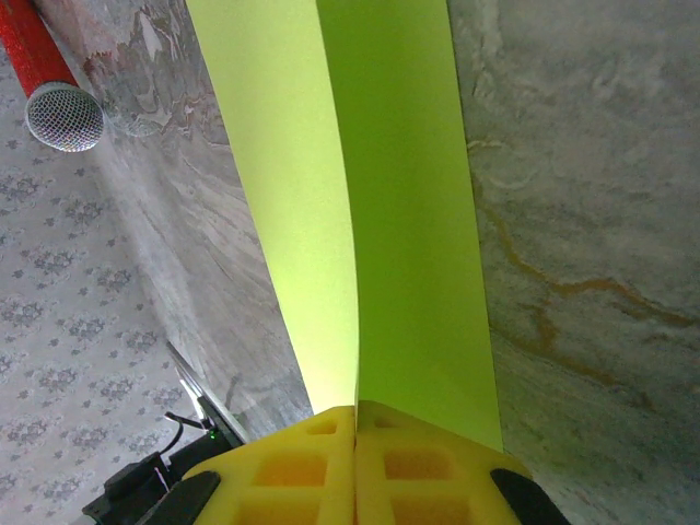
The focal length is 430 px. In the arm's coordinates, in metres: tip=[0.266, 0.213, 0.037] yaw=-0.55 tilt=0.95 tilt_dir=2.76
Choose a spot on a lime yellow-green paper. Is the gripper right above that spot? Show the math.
Lime yellow-green paper: pixel (339, 93)
Going straight down, the gripper lands at: (395, 398)
Error right in the picture ~ -0.025 m
Error up in the picture ~ 0.063 m
Picture right, in the arm's axes = (cos(yaw), sin(yaw)) = (cos(-0.55), sin(-0.55)) = (0.853, -0.523)
Picture up, in the arm's axes = (-sin(yaw), cos(yaw)) = (0.523, 0.853)
Move = error right * picture right + error up * picture up = -0.025 * (0.853, -0.523) + 0.063 * (0.523, 0.853) = (0.012, 0.067) m
Target = tip + move = (0.266, 0.213) + (0.012, 0.067) = (0.278, 0.280) m
Distance to move = sqrt(0.012**2 + 0.067**2) = 0.068 m
Lined up (within 0.02 m)? 0.068 >= 0.02, so no
